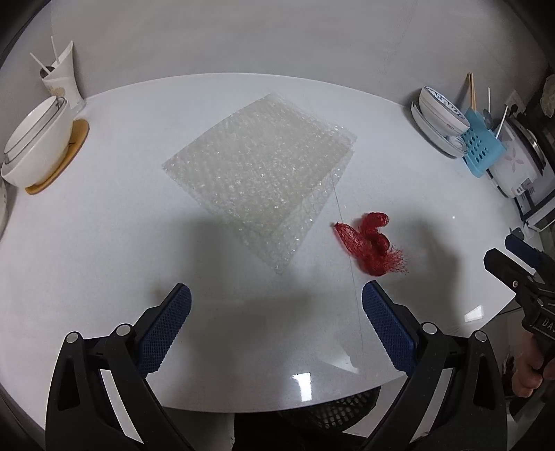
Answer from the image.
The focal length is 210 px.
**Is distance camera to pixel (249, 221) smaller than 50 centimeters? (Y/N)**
Y

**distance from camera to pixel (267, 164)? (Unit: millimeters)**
254 millimeters

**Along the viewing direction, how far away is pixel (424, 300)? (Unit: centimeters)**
20.6 centimeters

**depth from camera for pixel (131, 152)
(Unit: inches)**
9.4 inches

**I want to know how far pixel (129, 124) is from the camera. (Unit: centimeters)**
26.6 centimeters

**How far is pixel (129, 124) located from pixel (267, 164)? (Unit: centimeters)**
25.4 centimeters

